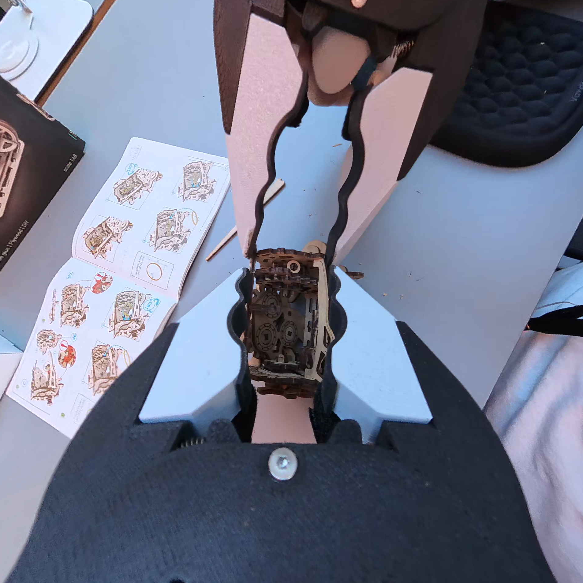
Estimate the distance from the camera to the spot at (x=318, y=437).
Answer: 18.8 centimeters
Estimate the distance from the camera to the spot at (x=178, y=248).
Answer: 23.5 centimeters
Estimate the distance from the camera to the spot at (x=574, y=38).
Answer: 18.8 centimeters
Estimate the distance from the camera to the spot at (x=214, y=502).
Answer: 4.5 centimeters
